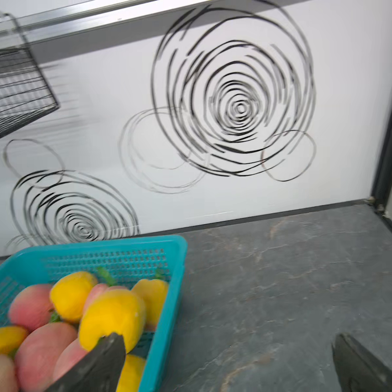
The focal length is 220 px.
* **finger alignment to the peaches at (46, 353):** 26 centimeters left, 23 centimeters down
* **the peaches at (46, 353) forward offset from the fingertips along the tool axis:** 12 centimeters
* **TCP lateral offset to the basket at (178, 271):** 8 centimeters left
